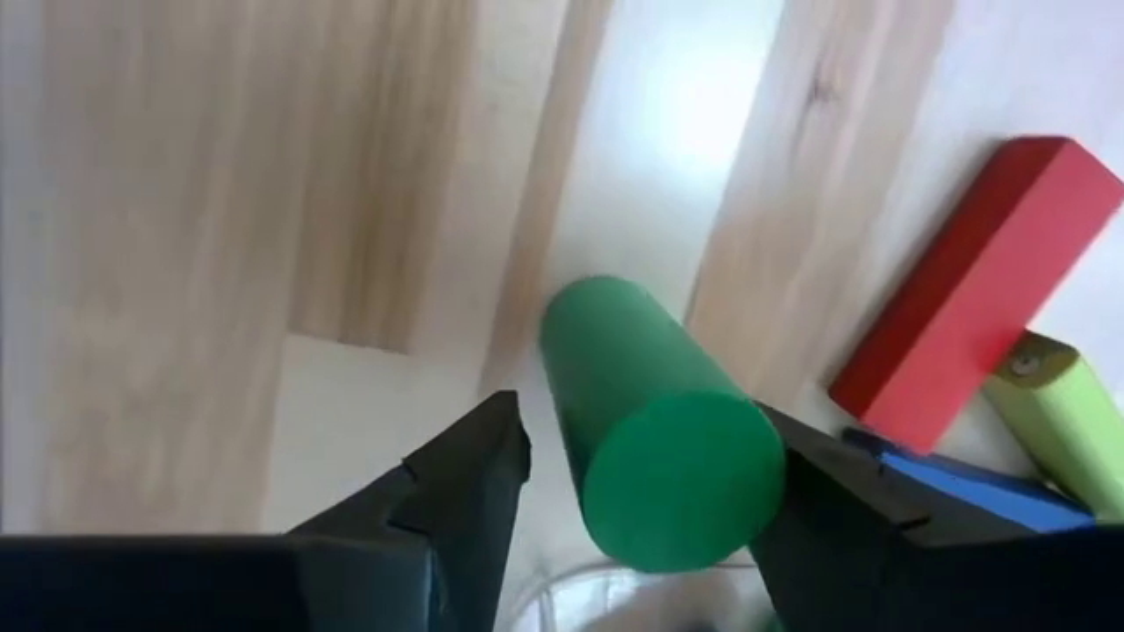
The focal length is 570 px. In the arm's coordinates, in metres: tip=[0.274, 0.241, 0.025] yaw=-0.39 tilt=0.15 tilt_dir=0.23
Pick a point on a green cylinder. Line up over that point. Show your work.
Green cylinder: pixel (654, 422)
Going straight down, the gripper lands at: (627, 415)
Gap right in the image ~ -0.004 m
Gap up in the image ~ 0.016 m
Image right, in the arm's axes = (cos(yaw), sin(yaw)) = (cos(-0.39), sin(-0.39)) = (0.925, -0.380)
Image up, in the arm's axes = (-sin(yaw), cos(yaw)) = (0.380, 0.925)
Move = gap right * image right + gap up * image up = -0.004 * (0.925, -0.380) + 0.016 * (0.380, 0.925) = (0.002, 0.016) m
New position = tip + move = (0.274, 0.241) + (0.002, 0.016) = (0.276, 0.257) m
Length of the move = sqrt(0.002**2 + 0.016**2) = 0.016 m
Lined up before the move (within 0.02 m)? 0.016 < 0.02, so yes
